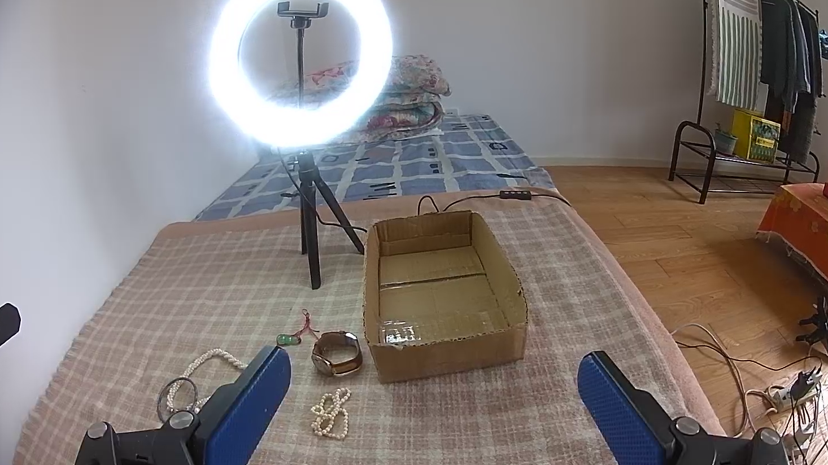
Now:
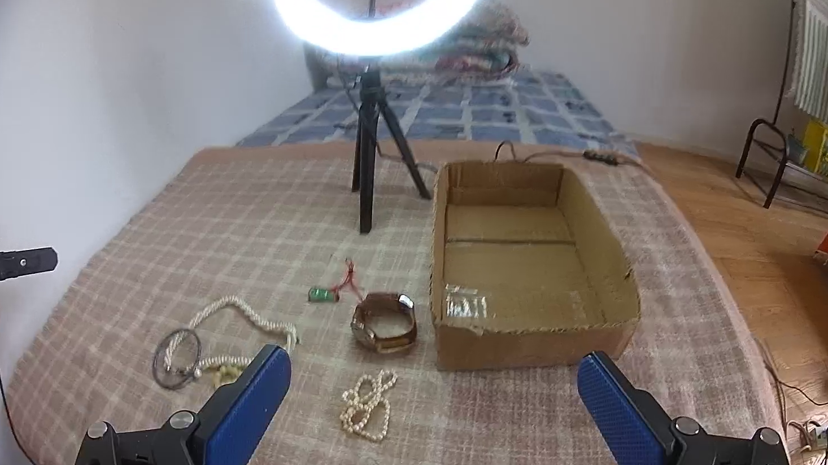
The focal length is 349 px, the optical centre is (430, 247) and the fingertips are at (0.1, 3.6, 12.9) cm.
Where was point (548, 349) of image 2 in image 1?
[456, 355]
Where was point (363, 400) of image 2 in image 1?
[327, 411]
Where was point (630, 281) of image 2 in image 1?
[522, 296]
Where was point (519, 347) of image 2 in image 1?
[432, 356]
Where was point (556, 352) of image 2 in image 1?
[463, 357]
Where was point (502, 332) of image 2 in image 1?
[416, 345]
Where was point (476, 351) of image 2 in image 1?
[402, 363]
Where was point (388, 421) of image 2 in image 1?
[347, 424]
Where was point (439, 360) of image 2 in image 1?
[379, 376]
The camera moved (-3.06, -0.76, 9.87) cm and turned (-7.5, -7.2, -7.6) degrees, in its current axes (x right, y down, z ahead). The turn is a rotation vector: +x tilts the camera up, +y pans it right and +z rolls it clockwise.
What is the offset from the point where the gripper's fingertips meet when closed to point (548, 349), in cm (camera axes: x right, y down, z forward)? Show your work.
In image 1: (456, 355)
Lens distortion: too large to triangulate
Depth by eye: about 24.1 cm
Right of the camera: about 8.7 cm
Down from the camera: about 7.6 cm
From the fingertips = (right, down, depth) - fingertips = (8.7, 7.6, 24.1) - (0.1, 3.6, 12.9) = (8.6, 4.0, 11.2) cm
Would closing now pinch that exact spot? no
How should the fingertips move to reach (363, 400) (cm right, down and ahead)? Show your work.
In image 1: (327, 411)
Lens distortion: too large to triangulate
Depth by eye: about 25.5 cm
Right of the camera: about -5.3 cm
Down from the camera: about 12.2 cm
From the fingertips = (right, down, depth) - fingertips = (-5.3, 12.2, 25.5) - (0.1, 3.6, 12.9) = (-5.4, 8.6, 12.6) cm
Would closing now pinch that exact spot? no
